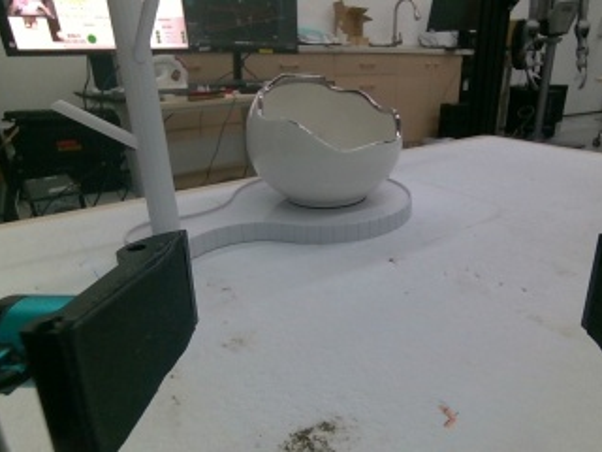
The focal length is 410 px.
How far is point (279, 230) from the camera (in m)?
0.319
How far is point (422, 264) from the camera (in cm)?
28.7
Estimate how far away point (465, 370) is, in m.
0.191
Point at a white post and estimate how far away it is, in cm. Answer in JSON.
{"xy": [136, 66], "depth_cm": 25.1}
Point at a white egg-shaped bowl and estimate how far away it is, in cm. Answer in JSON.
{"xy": [332, 155], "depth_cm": 30.6}
